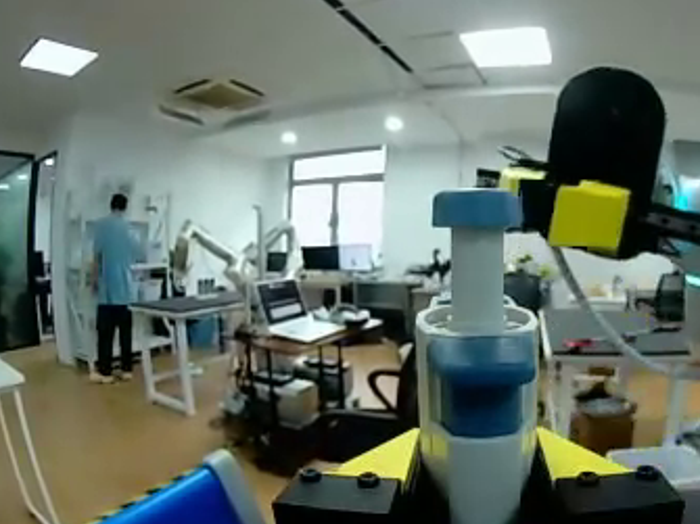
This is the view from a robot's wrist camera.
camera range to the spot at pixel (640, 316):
216.0 cm.
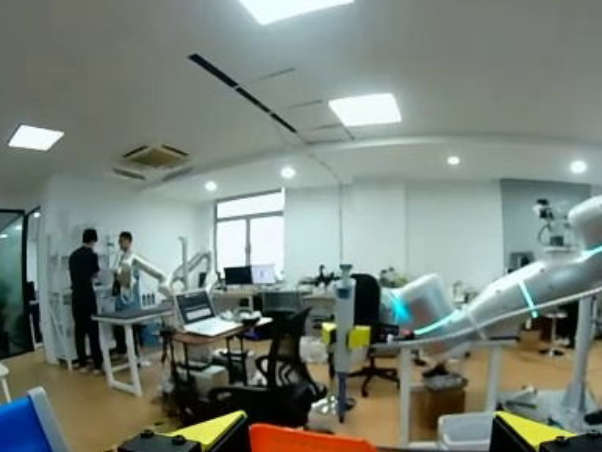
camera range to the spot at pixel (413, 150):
389.8 cm.
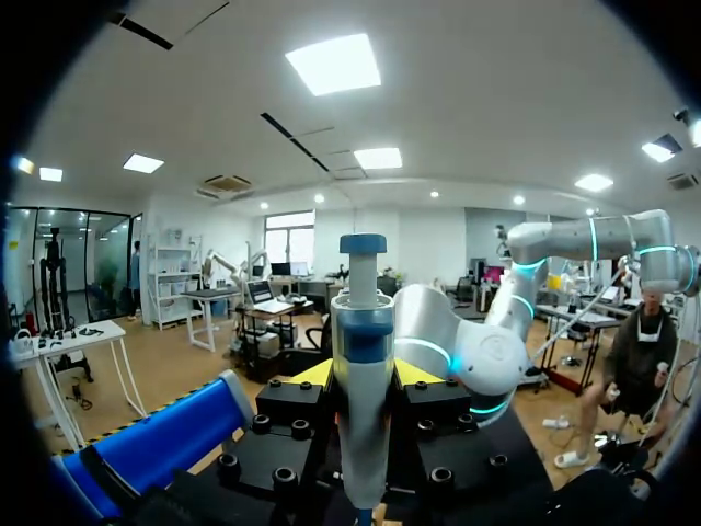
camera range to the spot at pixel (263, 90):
136.5 cm.
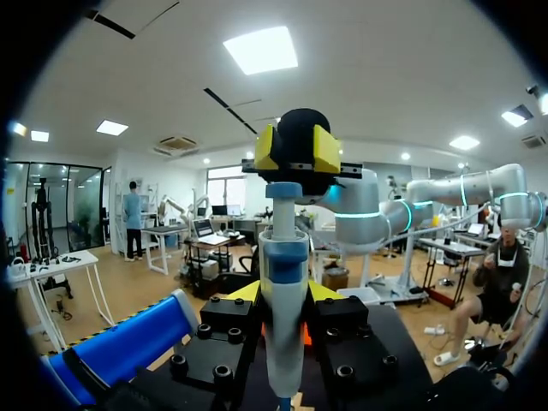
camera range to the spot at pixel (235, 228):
557.5 cm.
